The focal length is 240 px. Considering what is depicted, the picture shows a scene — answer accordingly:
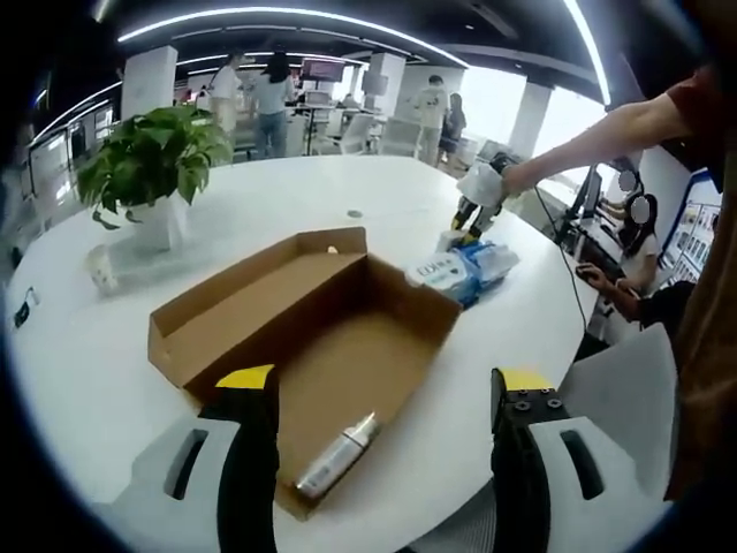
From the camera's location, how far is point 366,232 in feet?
1.833

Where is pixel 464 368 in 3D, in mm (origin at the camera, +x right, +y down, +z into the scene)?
(125, 146, 321)

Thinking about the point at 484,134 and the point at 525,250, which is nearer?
the point at 525,250

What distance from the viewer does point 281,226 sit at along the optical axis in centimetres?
51.6

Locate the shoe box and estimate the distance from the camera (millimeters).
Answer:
(303, 340), 298 millimeters

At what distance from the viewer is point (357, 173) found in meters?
0.900

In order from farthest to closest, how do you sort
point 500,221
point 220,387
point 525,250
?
1. point 500,221
2. point 525,250
3. point 220,387

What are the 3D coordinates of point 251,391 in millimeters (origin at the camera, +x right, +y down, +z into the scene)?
(-51, 50, 80)

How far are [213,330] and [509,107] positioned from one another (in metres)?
5.912

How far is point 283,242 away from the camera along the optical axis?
1.299ft

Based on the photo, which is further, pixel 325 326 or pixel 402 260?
pixel 402 260

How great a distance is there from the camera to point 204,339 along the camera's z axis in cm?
21.2

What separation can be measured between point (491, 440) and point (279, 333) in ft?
0.972

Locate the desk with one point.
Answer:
(81, 369)

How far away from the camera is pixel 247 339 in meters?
0.205

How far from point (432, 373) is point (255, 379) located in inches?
10.67

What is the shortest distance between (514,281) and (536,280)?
91 millimetres

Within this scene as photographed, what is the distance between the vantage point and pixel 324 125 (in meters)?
3.702

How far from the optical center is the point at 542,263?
62.9 cm
